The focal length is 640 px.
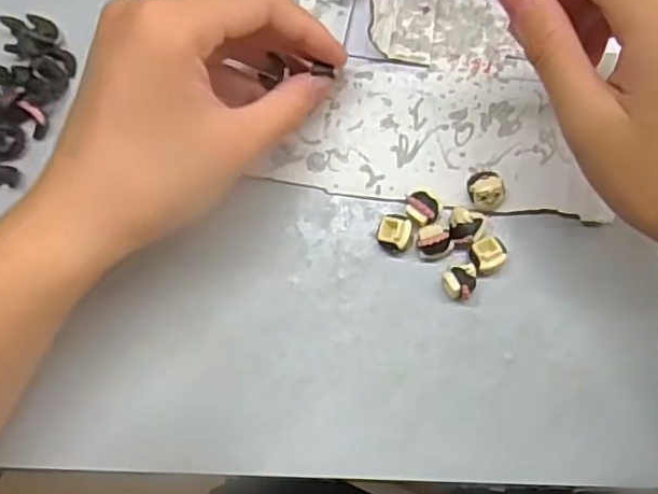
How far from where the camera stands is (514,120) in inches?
11.66

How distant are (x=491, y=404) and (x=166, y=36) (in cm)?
19.6

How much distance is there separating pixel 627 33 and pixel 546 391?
0.16 meters

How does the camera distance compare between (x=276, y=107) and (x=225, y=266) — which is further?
(x=225, y=266)

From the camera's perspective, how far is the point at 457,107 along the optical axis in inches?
11.85

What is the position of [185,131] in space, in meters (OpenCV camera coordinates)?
(-0.050, -0.041, 0.246)

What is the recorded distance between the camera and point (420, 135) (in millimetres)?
301

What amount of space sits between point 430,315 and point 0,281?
0.543 feet

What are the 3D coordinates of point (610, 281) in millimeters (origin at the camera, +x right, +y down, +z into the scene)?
(132, 16, 282)

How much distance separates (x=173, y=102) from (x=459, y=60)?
0.14 m

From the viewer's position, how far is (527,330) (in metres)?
0.28

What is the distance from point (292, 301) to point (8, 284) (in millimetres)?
110

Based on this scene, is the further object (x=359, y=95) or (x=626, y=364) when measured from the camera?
(x=359, y=95)

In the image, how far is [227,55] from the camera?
0.29 m

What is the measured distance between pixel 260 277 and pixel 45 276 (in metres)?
0.09

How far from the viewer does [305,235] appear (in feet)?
0.99

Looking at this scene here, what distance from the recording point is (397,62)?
1.005 feet

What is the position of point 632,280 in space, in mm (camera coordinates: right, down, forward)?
(142, 15, 280)

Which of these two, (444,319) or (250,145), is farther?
(444,319)

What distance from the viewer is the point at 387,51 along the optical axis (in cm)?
30.4

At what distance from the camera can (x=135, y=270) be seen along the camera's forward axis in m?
0.30
